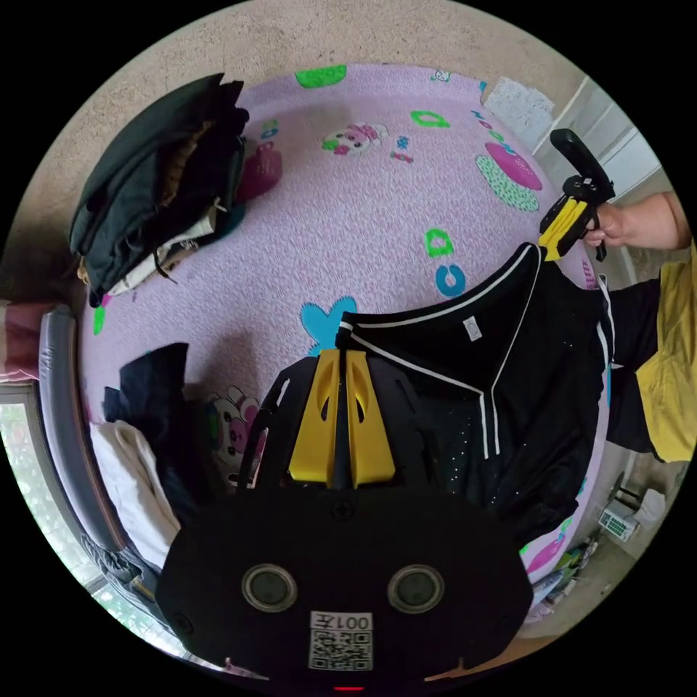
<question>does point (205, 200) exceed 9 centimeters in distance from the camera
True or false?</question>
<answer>true</answer>
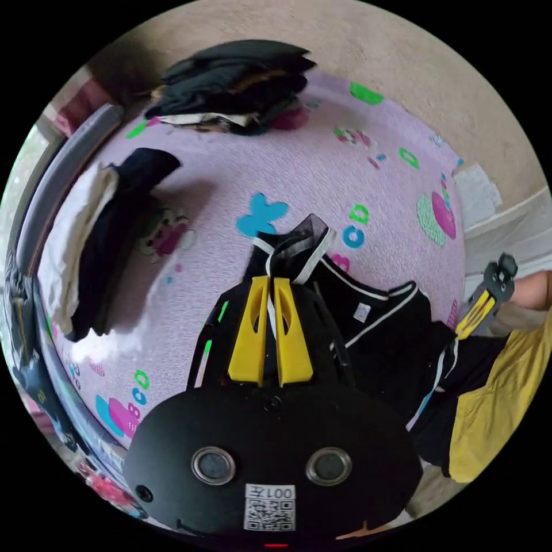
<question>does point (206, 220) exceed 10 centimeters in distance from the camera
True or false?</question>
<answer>true</answer>
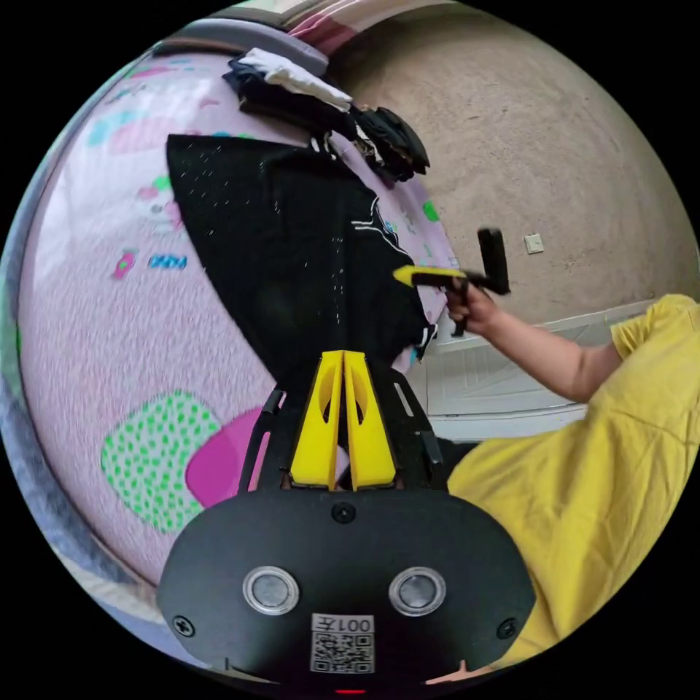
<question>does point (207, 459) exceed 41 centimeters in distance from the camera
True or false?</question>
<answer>false</answer>
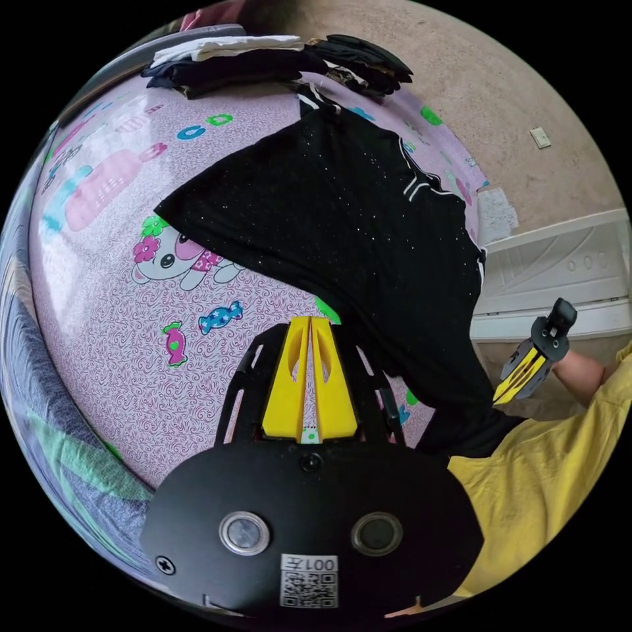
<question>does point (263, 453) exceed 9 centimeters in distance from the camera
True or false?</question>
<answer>false</answer>
